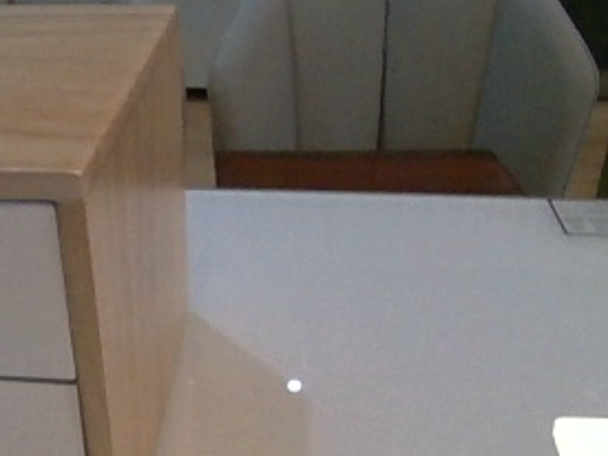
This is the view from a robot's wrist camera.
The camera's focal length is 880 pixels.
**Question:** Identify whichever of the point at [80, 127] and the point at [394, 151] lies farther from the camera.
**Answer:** My answer is the point at [394, 151].

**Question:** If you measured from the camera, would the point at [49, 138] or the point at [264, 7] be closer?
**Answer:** The point at [49, 138].

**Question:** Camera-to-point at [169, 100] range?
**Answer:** 0.527m or so.

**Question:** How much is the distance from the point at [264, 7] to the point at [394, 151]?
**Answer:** approx 0.260m

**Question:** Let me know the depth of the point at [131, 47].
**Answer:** I'd estimate 0.475m.

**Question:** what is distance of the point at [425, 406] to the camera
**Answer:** The depth is 0.574m.

